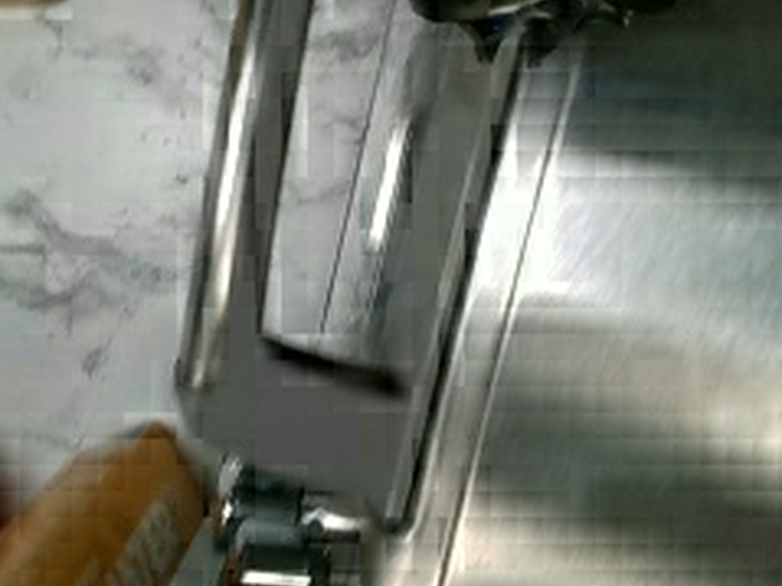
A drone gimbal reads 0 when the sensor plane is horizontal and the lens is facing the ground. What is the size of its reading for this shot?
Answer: about 12°
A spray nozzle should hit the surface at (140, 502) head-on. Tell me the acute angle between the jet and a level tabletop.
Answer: about 3°
